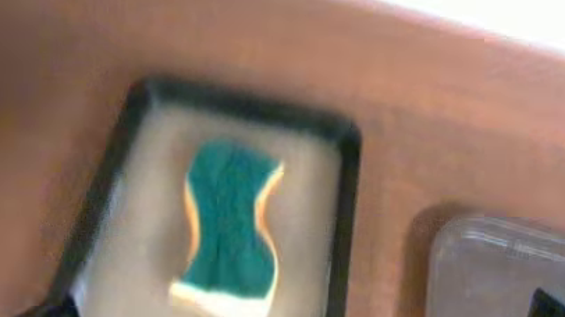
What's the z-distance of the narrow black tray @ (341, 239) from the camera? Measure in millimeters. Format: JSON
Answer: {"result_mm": 352}
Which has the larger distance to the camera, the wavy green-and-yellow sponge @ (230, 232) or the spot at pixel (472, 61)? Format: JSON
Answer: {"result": "spot at pixel (472, 61)"}
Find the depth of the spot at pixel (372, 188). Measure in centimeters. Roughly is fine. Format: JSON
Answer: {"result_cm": 39}
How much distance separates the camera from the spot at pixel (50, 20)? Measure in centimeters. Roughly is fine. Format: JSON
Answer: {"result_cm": 43}
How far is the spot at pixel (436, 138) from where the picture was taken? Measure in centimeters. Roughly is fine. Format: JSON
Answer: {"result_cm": 43}
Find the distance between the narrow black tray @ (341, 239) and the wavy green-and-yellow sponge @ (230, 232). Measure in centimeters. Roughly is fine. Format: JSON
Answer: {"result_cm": 9}
